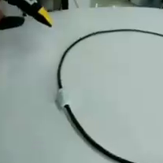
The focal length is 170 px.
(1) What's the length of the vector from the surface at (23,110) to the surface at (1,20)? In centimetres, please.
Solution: About 42.8 cm
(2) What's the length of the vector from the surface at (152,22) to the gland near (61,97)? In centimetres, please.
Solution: About 46.7 cm
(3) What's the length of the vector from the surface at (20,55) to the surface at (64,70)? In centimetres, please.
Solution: About 12.3 cm
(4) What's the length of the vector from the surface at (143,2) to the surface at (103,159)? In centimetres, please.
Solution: About 368.6 cm
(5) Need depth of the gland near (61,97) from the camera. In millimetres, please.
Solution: About 256 mm
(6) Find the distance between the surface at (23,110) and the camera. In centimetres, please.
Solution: About 24.0 cm
